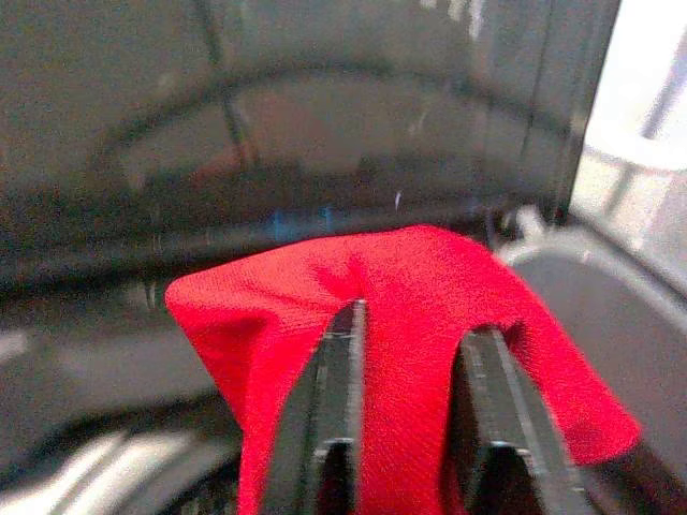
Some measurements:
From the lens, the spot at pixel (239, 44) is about 18.9 cm away.
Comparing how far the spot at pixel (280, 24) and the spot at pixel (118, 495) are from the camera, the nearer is the spot at pixel (280, 24).
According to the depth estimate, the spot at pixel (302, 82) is 20.7 cm from the camera.
